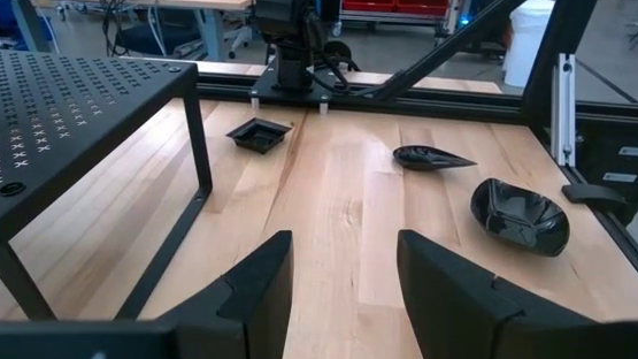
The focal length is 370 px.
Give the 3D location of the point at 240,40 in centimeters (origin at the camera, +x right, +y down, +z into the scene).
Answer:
(-73.5, -130.1, 349.7)

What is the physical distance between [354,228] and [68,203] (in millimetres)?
293

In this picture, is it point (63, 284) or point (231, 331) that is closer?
point (231, 331)

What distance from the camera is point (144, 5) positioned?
176.8 cm

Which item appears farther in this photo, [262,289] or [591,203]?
[591,203]

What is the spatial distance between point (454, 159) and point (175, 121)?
0.38 meters

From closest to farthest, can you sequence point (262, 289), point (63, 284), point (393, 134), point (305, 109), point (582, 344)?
point (582, 344)
point (262, 289)
point (63, 284)
point (393, 134)
point (305, 109)

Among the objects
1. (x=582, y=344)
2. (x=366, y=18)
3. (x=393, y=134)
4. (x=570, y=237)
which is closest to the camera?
(x=582, y=344)

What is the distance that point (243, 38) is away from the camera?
3.50 m

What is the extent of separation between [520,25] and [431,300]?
3504mm

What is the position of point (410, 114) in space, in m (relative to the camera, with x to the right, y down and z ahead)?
(0.142, -0.100, 0.577)

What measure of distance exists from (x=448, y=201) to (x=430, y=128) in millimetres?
177

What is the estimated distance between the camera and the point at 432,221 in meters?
0.37

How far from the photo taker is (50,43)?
8.380 ft

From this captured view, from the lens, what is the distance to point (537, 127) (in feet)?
1.79

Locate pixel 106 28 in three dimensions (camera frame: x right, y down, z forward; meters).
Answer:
(-1.072, -0.762, 1.857)

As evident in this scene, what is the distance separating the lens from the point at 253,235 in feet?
1.14

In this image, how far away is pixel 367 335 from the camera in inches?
10.44

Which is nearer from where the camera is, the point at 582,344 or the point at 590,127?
the point at 582,344

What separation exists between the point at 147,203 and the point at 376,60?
10.633 ft

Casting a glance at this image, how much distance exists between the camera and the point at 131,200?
38.2 cm

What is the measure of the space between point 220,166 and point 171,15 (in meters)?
2.39

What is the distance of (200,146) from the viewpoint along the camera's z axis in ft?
1.21
